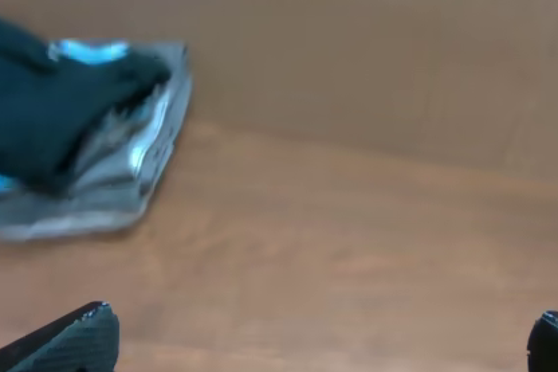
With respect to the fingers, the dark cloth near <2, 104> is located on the left.
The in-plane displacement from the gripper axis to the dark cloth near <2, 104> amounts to 24.0cm to the left and 2.2cm down.
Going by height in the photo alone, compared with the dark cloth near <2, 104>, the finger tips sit lower.
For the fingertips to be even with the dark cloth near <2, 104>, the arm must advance 23.7cm.
